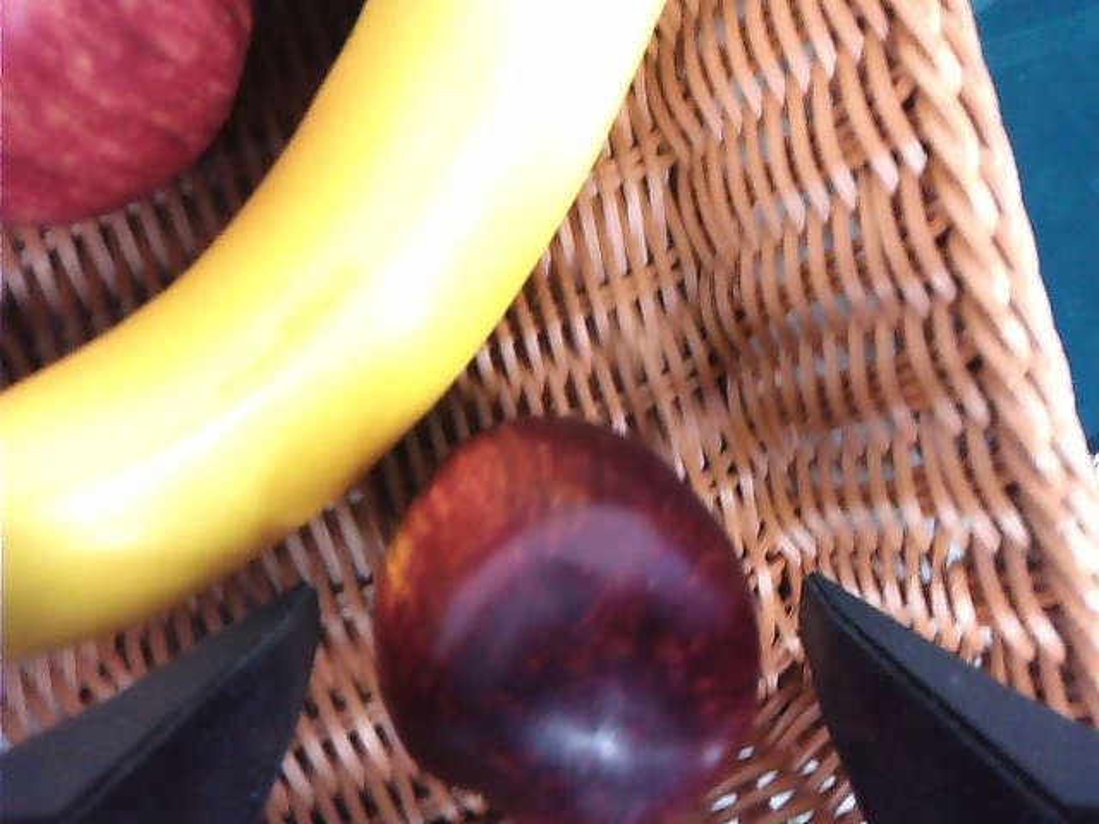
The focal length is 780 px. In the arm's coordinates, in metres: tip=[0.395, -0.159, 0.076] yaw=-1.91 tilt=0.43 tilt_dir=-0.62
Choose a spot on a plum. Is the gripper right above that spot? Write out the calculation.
Plum: at (570, 624)
Where the gripper would land: (568, 600)
Gap right in the image ≈ -0.003 m
Gap up in the image ≈ 0.001 m
Image right, in the arm's axes = (cos(yaw), sin(yaw)) = (cos(-1.91), sin(-1.91)) = (-0.333, -0.943)
Image up, in the arm's axes = (-sin(yaw), cos(yaw)) = (0.943, -0.333)
Move = gap right * image right + gap up * image up = -0.003 * (-0.333, -0.943) + 0.001 * (0.943, -0.333) = (0.002, 0.002) m
Target = tip + move = (0.395, -0.159) + (0.002, 0.002) = (0.397, -0.157) m
Length of the move = sqrt(0.002^2 + 0.002^2) = 0.003 m
Lined up (within 0.02 m)? 0.003 < 0.02, so yes
